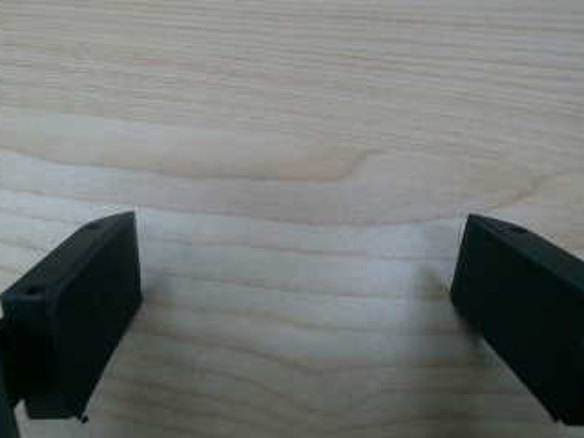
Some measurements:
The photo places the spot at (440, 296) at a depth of 105 millimeters.
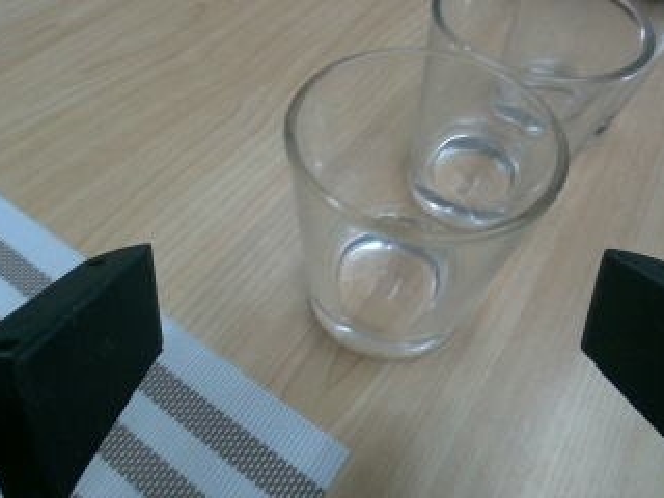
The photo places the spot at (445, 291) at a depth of 126 millimeters.
